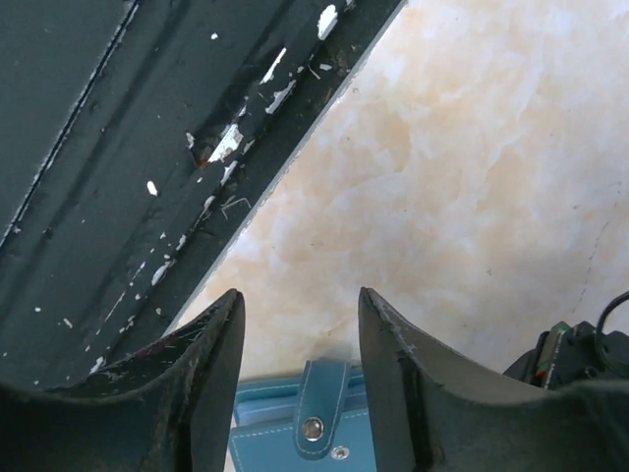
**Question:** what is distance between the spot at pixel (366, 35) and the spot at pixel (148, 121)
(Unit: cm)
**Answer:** roughly 9 cm

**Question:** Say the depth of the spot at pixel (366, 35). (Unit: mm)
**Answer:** 163 mm.

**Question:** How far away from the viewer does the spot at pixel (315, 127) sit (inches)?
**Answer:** The camera is 7 in from the spot at pixel (315, 127).

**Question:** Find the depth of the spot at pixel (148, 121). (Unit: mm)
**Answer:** Maybe 166 mm.

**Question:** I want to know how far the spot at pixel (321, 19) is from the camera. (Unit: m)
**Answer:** Looks like 0.16 m.

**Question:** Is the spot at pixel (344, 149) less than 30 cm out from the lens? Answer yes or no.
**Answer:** Yes

